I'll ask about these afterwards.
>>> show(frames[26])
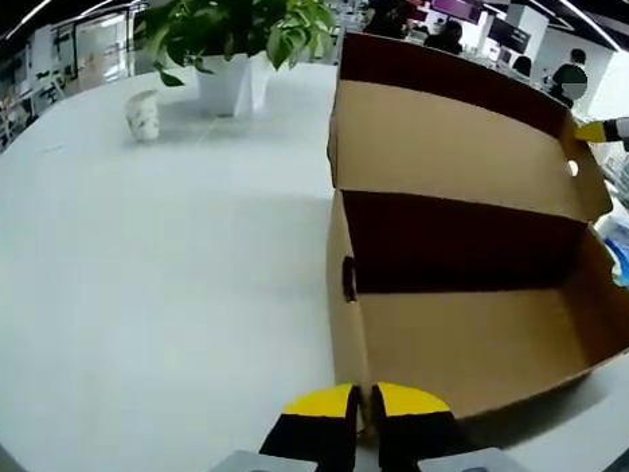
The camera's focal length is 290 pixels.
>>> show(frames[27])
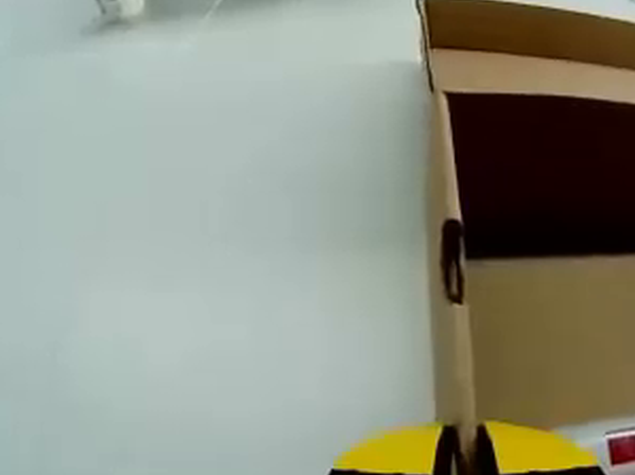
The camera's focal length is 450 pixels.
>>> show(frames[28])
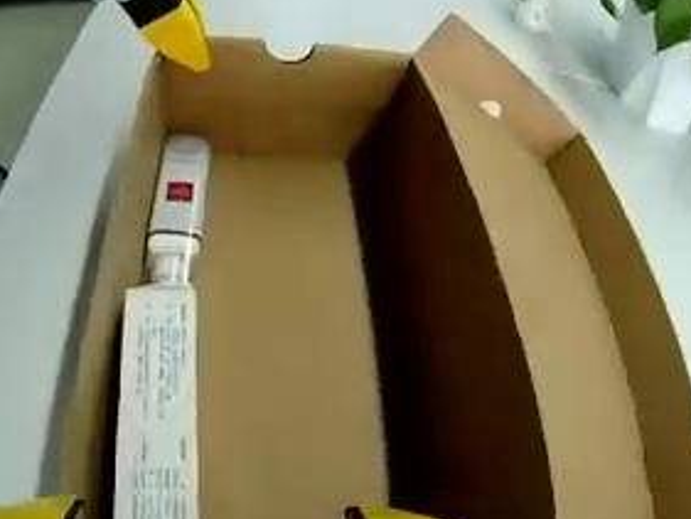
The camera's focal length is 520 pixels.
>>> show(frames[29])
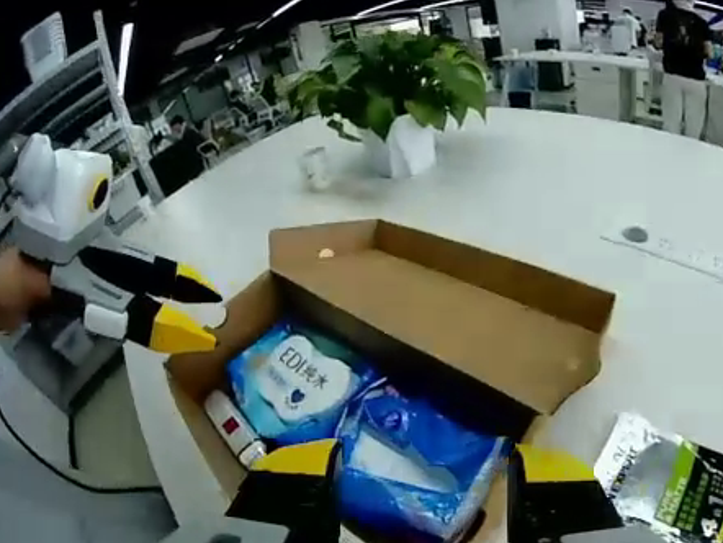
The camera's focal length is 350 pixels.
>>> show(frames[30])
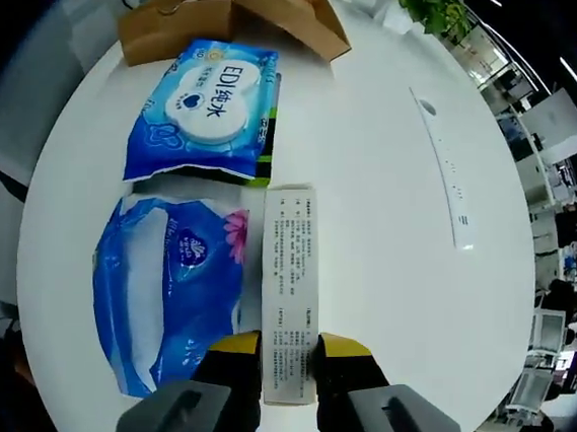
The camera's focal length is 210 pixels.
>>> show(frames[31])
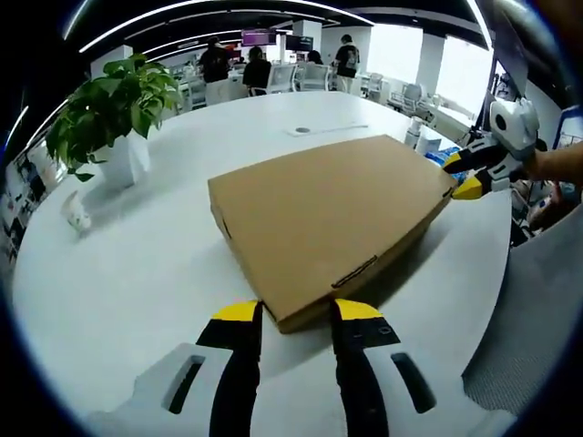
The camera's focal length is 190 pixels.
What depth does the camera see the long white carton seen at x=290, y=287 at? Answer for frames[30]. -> 0.100 meters.
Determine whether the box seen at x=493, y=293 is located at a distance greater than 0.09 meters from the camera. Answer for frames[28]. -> Yep.
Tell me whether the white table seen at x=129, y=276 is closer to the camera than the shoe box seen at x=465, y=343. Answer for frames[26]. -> Nope.
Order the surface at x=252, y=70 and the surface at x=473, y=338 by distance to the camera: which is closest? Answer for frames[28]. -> The surface at x=473, y=338.
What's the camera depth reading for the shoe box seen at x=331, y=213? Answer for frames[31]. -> 0.148 meters.
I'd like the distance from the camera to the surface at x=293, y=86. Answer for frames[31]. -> 2.294 meters.
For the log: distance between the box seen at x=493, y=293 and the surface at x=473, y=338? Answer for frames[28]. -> 0.021 meters.
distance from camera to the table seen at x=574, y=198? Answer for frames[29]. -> 0.448 meters.
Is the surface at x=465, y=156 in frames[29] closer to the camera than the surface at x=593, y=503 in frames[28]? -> Nope.
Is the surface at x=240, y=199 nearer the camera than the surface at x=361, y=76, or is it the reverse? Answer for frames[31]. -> The surface at x=240, y=199.
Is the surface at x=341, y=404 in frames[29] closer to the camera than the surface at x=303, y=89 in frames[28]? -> Yep.
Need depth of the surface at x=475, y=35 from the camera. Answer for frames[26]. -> 2.622 meters.
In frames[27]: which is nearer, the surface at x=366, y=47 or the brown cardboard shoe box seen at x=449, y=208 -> The brown cardboard shoe box seen at x=449, y=208.
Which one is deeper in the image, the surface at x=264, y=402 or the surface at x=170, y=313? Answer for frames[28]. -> The surface at x=264, y=402.
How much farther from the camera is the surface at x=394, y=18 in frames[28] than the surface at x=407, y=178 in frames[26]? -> 0.332 meters.
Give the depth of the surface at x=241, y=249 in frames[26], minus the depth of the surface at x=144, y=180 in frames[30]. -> 0.119 meters.
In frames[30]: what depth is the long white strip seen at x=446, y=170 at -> 0.251 meters.
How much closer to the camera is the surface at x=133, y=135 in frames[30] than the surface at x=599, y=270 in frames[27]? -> 0.080 meters.
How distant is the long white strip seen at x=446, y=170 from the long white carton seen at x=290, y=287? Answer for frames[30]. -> 0.297 meters.
